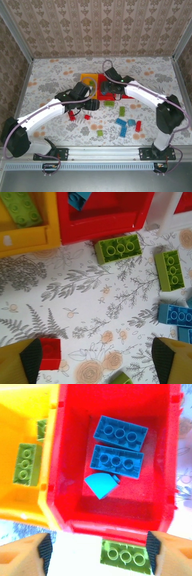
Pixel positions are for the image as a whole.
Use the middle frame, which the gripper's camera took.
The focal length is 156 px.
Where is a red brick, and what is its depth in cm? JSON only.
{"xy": [50, 353], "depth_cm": 18.2}
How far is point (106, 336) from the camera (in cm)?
23.4
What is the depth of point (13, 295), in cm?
19.6
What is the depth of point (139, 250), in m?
0.231
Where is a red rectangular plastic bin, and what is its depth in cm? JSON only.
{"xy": [104, 226], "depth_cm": 19.6}
